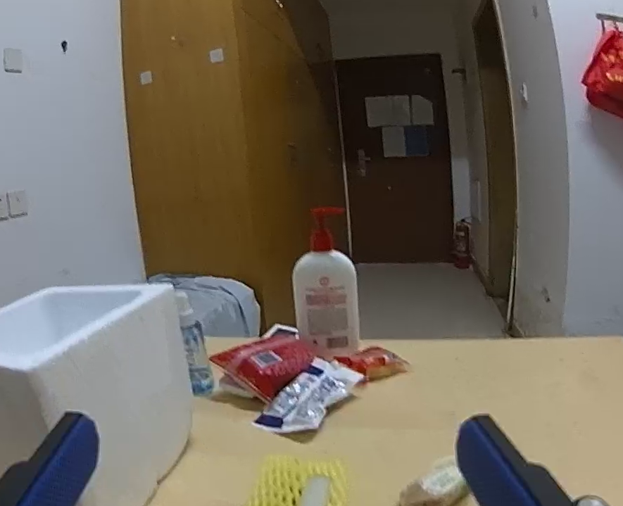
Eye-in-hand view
the surface at <185, 125> depth value: 1.79 m.
direct distance the surface at <185, 125>–the surface at <556, 149>: 1.56 m.
the surface at <384, 230> depth value: 4.25 m.
distance camera to the surface at <503, 202>: 2.80 m.
